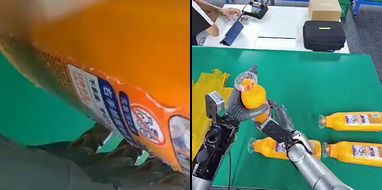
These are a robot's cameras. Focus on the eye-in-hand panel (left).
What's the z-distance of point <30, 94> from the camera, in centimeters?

32.8 centimeters

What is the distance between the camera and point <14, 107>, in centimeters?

32.4 centimeters

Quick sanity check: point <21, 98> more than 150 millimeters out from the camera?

yes

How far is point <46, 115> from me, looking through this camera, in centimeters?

35.1 centimeters

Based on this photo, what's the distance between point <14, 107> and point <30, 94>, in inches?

0.8 inches

